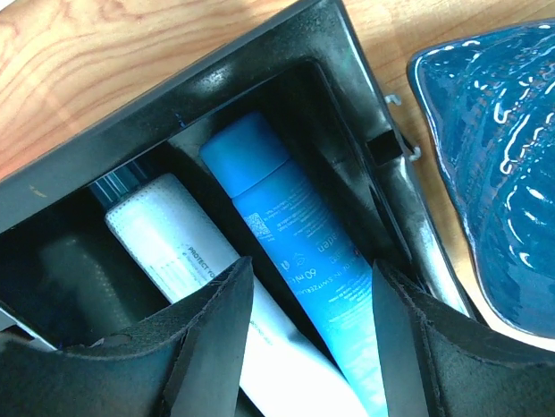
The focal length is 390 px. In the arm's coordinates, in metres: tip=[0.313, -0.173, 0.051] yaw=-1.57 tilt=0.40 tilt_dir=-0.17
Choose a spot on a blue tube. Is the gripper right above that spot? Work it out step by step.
Blue tube: at (312, 251)
Spot straight below the gripper: (311, 263)
Gap right in the picture ≈ 0.000 m
Gap up in the picture ≈ 0.006 m
Picture right, in the arm's axes = (cos(yaw), sin(yaw)) = (cos(-1.57), sin(-1.57)) = (0.001, -1.000)
Picture up, in the arm's axes = (-sin(yaw), cos(yaw)) = (1.000, 0.001)
Move = gap right * picture right + gap up * picture up = 0.000 * (0.001, -1.000) + 0.006 * (1.000, 0.001) = (0.006, 0.000) m
Target = tip + move = (0.313, -0.173) + (0.006, 0.000) = (0.319, -0.173) m
Distance to move = sqrt(0.006^2 + 0.000^2) = 0.006 m
Lined up (within 0.02 m)? 0.006 < 0.02, so yes
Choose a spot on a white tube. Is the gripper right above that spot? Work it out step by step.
White tube: at (293, 384)
Spot straight below the gripper: (311, 263)
Gap right in the picture ≈ -0.008 m
Gap up in the picture ≈ -0.061 m
Picture right, in the arm's axes = (cos(yaw), sin(yaw)) = (cos(-1.57), sin(-1.57)) = (0.001, -1.000)
Picture up, in the arm's axes = (-sin(yaw), cos(yaw)) = (1.000, 0.001)
Move = gap right * picture right + gap up * picture up = -0.008 * (0.001, -1.000) + (-0.061) * (1.000, 0.001) = (-0.061, 0.008) m
Target = tip + move = (0.313, -0.173) + (-0.061, 0.008) = (0.252, -0.165) m
Distance to move = sqrt((-0.061)^2 + 0.008^2) = 0.062 m
Lined up (within 0.02 m)? 0.062 >= 0.02, so no
